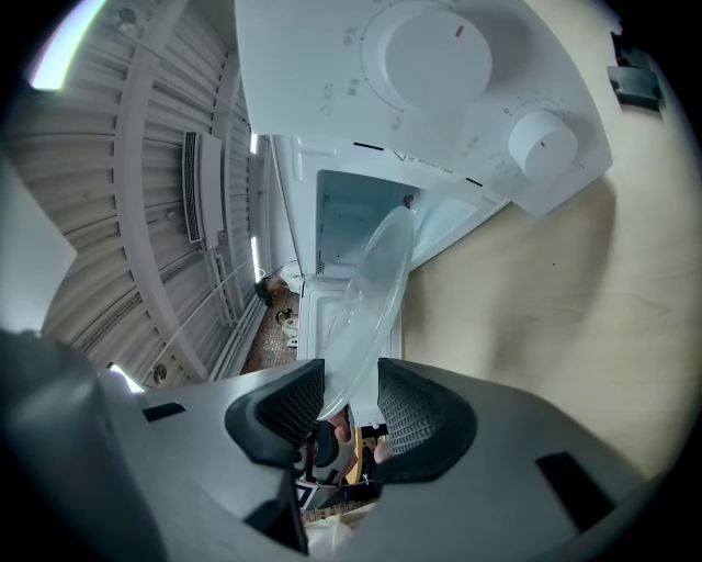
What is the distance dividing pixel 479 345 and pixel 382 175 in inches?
9.59

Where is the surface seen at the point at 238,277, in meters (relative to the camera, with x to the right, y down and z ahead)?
(-2.436, -0.035, 3.232)

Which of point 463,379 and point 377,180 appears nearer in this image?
point 463,379

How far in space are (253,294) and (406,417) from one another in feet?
15.398

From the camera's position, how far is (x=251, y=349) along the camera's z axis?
3.111m

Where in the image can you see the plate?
[373,296]

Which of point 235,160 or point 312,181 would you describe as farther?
point 235,160

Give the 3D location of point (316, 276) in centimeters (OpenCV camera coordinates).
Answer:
(-7.8, -0.6, 38.4)

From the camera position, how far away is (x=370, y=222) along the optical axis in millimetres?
479

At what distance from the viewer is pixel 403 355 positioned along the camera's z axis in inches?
15.13

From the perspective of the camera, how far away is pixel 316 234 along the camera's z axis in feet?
0.729

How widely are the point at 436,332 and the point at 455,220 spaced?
20.3cm

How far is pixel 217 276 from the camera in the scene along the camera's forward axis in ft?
7.901

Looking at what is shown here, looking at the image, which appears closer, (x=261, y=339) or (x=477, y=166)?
(x=477, y=166)

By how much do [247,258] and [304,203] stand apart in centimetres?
429.9

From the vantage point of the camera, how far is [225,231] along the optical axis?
248.6 cm

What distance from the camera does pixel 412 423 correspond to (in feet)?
0.217

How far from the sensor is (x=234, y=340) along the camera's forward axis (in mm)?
2679
